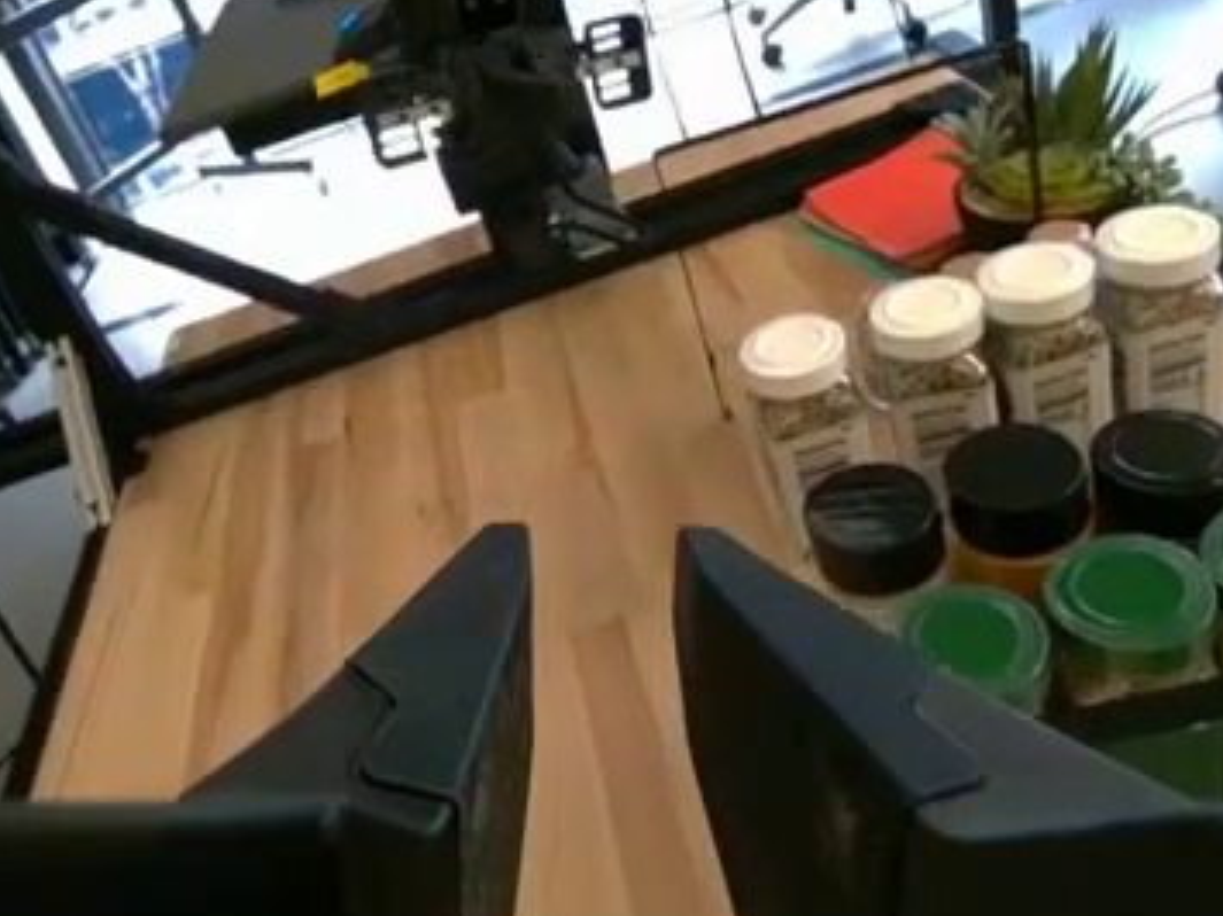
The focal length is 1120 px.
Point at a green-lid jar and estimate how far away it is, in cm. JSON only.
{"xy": [1128, 594], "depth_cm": 31.9}
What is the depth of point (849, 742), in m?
0.065
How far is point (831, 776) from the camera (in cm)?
6.8
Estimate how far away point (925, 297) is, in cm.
46.8
